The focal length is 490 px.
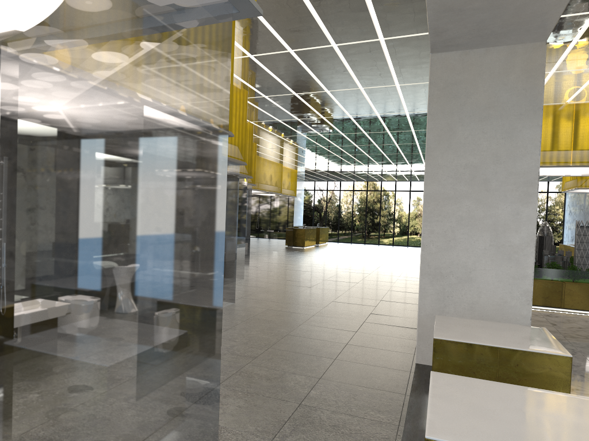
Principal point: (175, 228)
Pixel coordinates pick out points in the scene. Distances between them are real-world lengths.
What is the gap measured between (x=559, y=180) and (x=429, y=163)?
39361mm

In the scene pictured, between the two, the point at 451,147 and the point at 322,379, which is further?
the point at 451,147

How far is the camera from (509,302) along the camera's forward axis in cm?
792

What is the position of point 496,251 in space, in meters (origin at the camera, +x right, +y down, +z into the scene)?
(5.23, 0.38, 7.99)

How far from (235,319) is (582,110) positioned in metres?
11.4

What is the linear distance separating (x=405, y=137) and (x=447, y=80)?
517 inches

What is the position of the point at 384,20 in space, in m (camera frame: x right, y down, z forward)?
(3.60, -3.55, 8.40)

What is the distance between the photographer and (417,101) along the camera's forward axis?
1413 cm

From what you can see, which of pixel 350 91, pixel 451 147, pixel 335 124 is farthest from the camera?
pixel 335 124

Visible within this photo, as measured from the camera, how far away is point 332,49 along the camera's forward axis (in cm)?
990

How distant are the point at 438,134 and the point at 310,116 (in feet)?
28.3

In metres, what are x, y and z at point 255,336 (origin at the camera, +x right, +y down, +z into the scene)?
(1.63, 2.23, 10.04)

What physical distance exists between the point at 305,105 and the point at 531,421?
12.9 m

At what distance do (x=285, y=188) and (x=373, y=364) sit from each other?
27.2 metres

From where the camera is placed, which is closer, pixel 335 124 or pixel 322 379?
pixel 322 379

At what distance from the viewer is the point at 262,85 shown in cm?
1287

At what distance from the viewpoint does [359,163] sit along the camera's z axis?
3113 centimetres

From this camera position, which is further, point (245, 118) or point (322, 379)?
point (245, 118)

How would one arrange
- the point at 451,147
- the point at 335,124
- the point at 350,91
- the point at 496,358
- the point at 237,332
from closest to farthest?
the point at 496,358
the point at 451,147
the point at 237,332
the point at 350,91
the point at 335,124

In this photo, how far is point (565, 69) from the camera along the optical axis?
10.7 m

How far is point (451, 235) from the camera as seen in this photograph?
8300mm

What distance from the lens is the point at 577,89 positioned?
1230cm

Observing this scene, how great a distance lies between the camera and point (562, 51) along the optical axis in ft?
31.6
